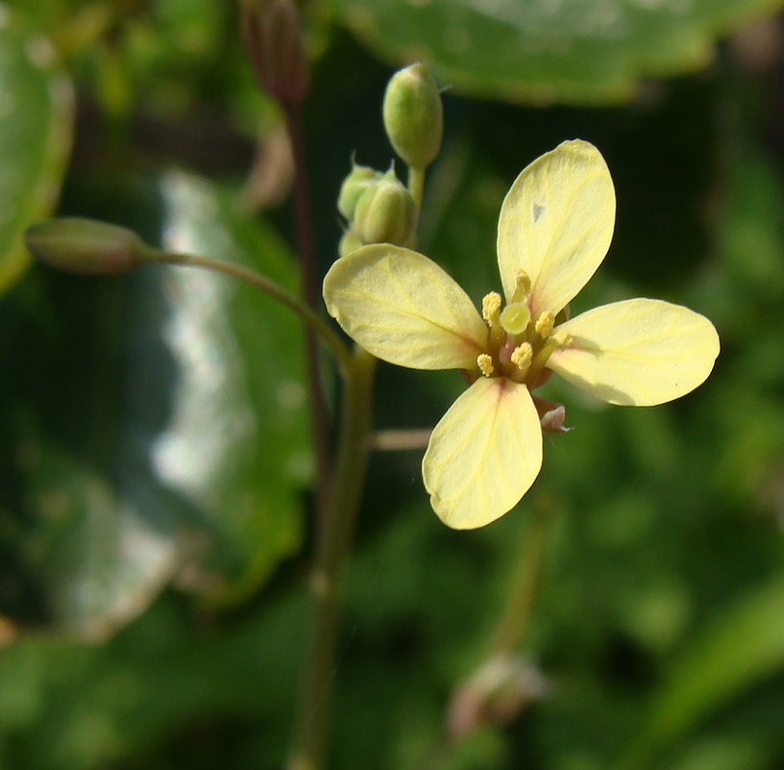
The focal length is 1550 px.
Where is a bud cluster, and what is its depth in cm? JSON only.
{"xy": [383, 190], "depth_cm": 8.2}
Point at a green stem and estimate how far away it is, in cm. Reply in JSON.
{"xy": [267, 289], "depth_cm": 8.4}
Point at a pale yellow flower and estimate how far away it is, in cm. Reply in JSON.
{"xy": [520, 334], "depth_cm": 8.6}
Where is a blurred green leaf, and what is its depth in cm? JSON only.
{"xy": [234, 384], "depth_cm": 11.5}
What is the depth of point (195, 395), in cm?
11.5
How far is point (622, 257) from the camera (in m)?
0.126
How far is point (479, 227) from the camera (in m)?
0.124
